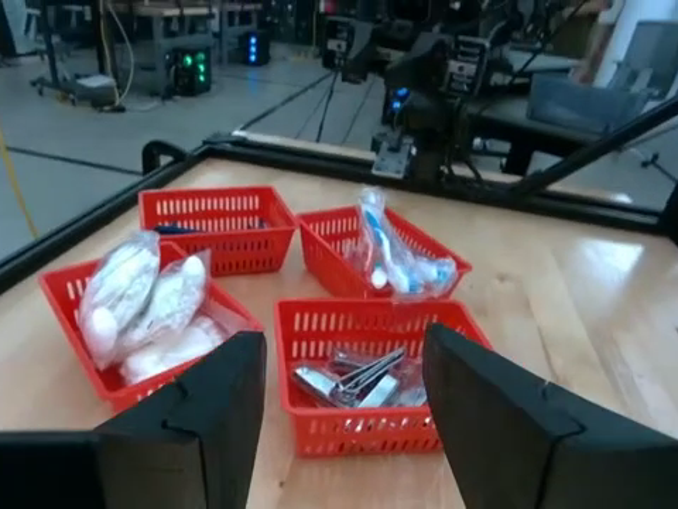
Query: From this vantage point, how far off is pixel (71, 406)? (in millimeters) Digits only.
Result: 305
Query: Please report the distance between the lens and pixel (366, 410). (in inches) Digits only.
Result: 10.8
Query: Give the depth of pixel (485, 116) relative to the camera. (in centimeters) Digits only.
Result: 103.8
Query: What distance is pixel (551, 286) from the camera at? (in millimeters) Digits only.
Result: 540
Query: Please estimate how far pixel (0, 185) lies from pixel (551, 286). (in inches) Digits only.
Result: 113.4
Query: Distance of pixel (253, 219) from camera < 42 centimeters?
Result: No.
